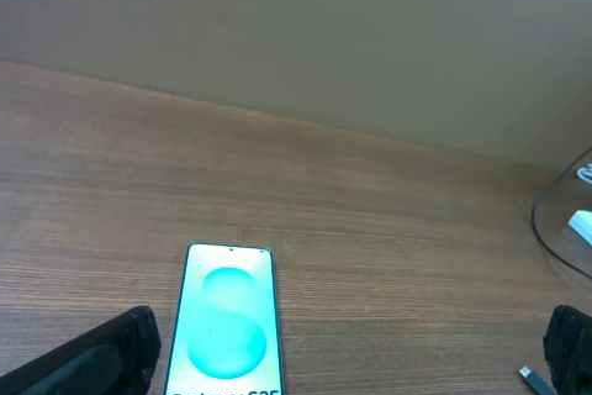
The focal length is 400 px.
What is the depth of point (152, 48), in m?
0.526
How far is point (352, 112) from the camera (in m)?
0.653
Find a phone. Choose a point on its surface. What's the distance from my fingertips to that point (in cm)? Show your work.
Where the fingertips would meet: at (352, 327), depth: about 9.5 cm
Phone: at (225, 374), depth: about 24.5 cm
Forward = object depth - fingertip depth = 24.5 - 9.5 = 15.0 cm
Right of the fingertips: about -8.0 cm
Down from the fingertips: about 8.2 cm
Straight-line distance = sqrt(forward^2 + right^2 + down^2) = sqrt(15.0^2 + (-8.0)^2 + 8.2^2) = 18.9 cm
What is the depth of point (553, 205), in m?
0.676
